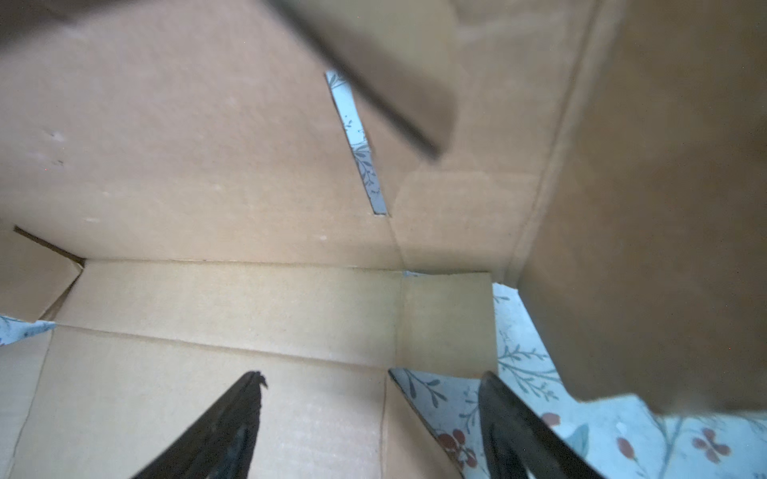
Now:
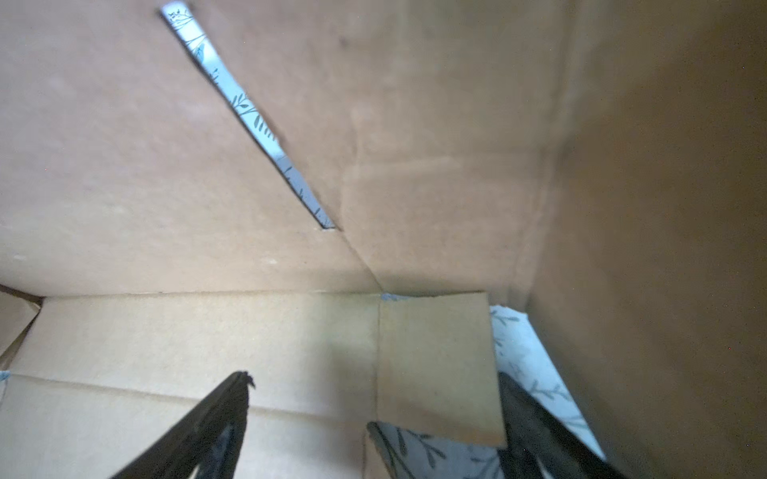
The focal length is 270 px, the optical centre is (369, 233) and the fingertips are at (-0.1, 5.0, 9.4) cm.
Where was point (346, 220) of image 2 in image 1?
[396, 208]
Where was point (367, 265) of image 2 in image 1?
[399, 246]
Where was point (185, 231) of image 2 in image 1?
[262, 208]
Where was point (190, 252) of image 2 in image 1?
[256, 226]
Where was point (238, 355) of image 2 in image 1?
[279, 314]
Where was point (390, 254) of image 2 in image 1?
[422, 237]
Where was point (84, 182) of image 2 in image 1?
[203, 165]
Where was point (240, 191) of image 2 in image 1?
[324, 182]
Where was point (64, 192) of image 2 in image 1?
[179, 171]
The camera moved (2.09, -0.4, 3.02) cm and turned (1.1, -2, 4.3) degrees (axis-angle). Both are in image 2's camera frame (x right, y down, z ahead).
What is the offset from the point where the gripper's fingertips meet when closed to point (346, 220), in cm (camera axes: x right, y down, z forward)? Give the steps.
In image 1: (396, 208)
Lens distortion: small
Corrected for the turn = (396, 208) rotated by (-1.1, 2, -4.3) degrees = (404, 211)
Disparity in x = 404 - 346 = 58 px
Pixels from centre = 404 - 369 = 35 px
Depth = (focal length * move right - pixels from centre * move ahead) / disparity = (270 * 2.09 - 35 * 3.02) / 58 = (564.3 - 105.7) / 58 = 458.6 / 58 = 7.9 cm
Right of the camera = (x - centre x) * depth / focal length = (346 - 369) * 7.9 / 270 = -0.7 cm
Down from the camera = (y - centre y) * depth / focal length = (220 - 233) * 7.9 / 270 = -0.4 cm
From the fingertips = (right, down, depth) - fingertips = (-0.7, -0.4, 7.9) - (-0.1, 5.0, 9.4) = (-0.6, -5.4, -1.5) cm
Would closing now pinch that exact spot? no
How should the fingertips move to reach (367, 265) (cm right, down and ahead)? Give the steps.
In image 1: (399, 246)
Lens distortion: small
Corrected for the turn = (399, 246) rotated by (-1.1, 2, -4.3) degrees = (410, 249)
Disparity in x = 410 - 367 = 43 px
Pixels from centre = 410 - 369 = 41 px
Depth = (focal length * move right - pixels from centre * move ahead) / disparity = (270 * 2.09 - 41 * 3.02) / 43 = (564.3 - 123.82) / 43 = 440.48 / 43 = 10.2 cm
Right of the camera = (x - centre x) * depth / focal length = (367 - 369) * 10.2 / 270 = -0.1 cm
Down from the camera = (y - centre y) * depth / focal length = (265 - 233) * 10.2 / 270 = 1.2 cm
From the fingertips = (right, down, depth) - fingertips = (-0.1, 1.2, 10.2) - (-0.1, 5.0, 9.4) = (0.0, -3.8, 0.8) cm
Would closing now pinch that exact spot? no
